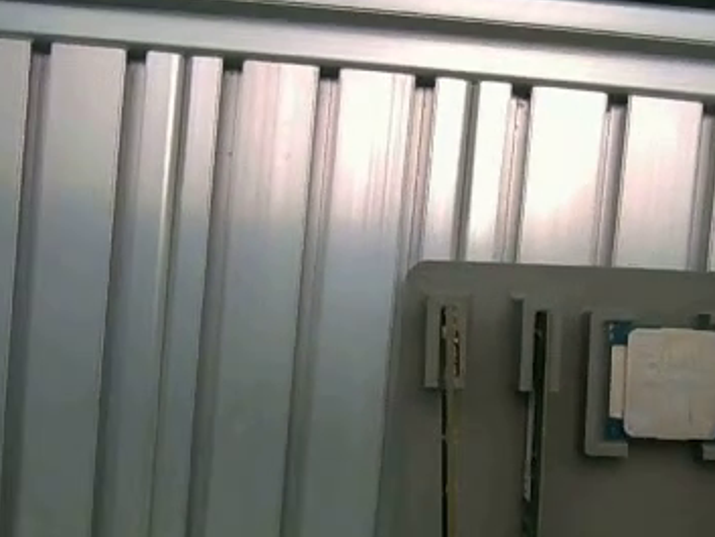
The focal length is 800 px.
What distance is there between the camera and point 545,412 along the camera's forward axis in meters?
0.301

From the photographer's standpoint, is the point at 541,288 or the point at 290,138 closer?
the point at 541,288

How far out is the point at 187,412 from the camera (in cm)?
33.0

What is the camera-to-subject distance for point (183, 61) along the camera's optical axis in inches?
13.58

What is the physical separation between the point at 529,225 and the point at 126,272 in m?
0.167

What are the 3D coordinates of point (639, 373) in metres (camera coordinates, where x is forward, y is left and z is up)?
(0.299, -0.109, -0.040)

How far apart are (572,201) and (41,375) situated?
9.05 inches

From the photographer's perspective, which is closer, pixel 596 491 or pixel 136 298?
pixel 596 491

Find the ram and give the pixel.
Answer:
[452, 469]

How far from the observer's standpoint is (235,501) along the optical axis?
32.5 cm

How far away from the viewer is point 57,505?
32.9 centimetres

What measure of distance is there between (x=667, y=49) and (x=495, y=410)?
0.164 metres

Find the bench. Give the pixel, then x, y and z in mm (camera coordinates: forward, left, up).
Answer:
(73,367), at (334, 116, -41)

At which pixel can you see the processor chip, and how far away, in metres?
(671,384), 0.297 metres

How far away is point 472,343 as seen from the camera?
0.316 metres

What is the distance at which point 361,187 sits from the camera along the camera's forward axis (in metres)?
0.334

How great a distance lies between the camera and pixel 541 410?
300mm

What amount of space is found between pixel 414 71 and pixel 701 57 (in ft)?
0.389

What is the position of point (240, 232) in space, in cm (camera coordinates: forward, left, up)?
(33.6, 4.8, 1.4)
